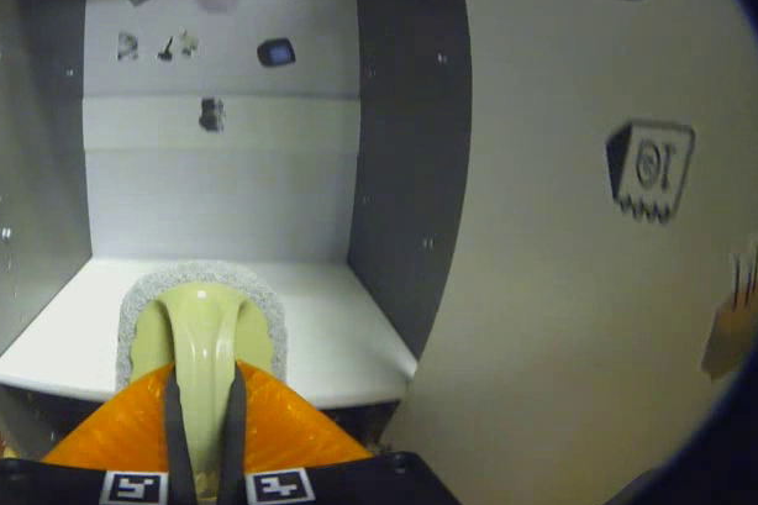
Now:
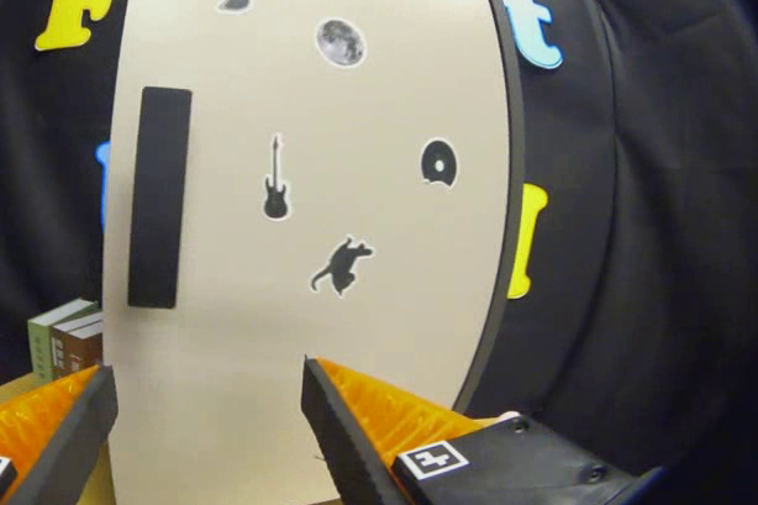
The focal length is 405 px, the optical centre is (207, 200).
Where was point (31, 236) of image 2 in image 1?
out of view
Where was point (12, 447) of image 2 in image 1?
on the gripper
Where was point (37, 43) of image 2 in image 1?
out of view
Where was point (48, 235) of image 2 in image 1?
out of view
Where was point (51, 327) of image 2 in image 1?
out of view
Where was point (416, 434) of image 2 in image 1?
on the gripper
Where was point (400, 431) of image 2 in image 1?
on the gripper
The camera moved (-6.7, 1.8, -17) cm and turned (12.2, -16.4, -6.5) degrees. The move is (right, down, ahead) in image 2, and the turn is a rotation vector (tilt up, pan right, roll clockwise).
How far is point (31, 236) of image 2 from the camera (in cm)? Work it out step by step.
Same point in image 1: out of view, so can't triangulate
Depth by eye: about 96.0 cm
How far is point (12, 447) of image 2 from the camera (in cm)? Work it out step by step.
Same point in image 1: it moves with the camera, so can't triangulate
Depth by eye: about 8.1 cm
